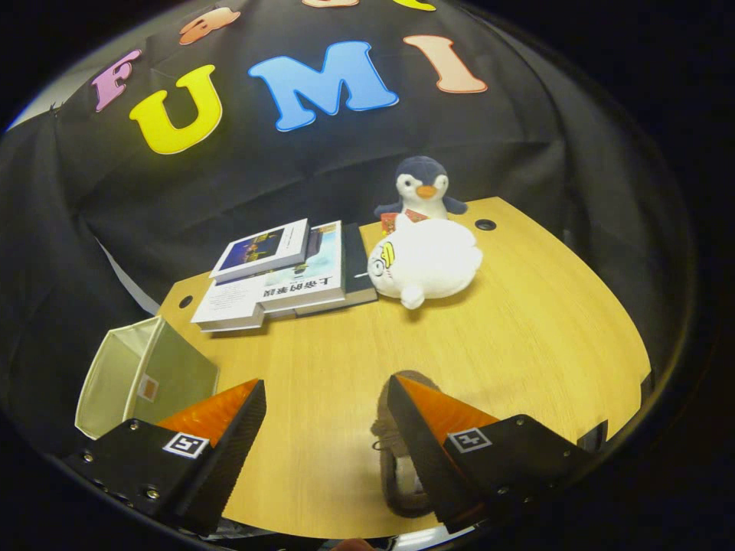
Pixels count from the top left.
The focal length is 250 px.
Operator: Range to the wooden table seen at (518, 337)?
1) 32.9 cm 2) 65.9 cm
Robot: 1
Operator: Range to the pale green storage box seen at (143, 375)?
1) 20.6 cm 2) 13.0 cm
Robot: 1
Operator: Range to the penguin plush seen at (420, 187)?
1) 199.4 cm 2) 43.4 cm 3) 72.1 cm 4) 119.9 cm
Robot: 2
